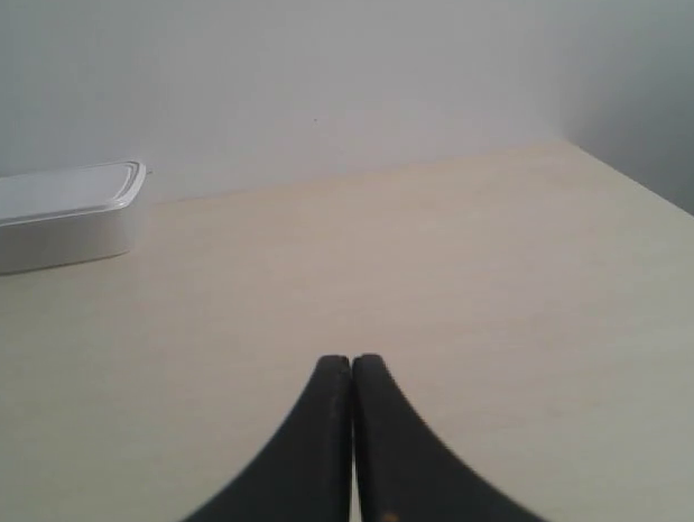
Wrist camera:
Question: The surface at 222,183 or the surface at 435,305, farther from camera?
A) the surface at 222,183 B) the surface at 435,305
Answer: A

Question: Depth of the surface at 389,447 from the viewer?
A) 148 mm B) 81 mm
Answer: B

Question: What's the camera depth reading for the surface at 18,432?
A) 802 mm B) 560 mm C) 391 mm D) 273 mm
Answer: C

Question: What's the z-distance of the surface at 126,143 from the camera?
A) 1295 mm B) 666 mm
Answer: B

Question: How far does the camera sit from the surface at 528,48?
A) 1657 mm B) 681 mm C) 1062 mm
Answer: B

